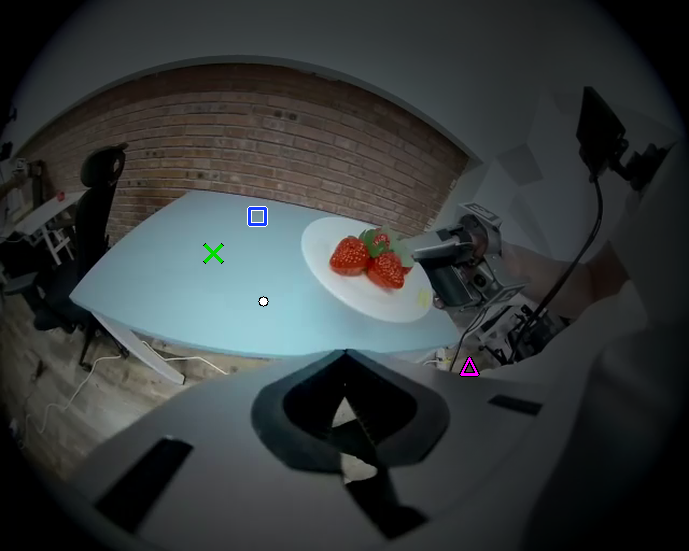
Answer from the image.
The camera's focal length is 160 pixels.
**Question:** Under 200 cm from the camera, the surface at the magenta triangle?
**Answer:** Yes.

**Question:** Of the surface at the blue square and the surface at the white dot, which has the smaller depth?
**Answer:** The surface at the white dot.

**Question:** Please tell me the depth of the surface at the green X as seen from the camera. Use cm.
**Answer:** 39.2 cm.

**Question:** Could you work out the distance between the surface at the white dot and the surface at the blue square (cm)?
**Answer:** 43.5 cm.

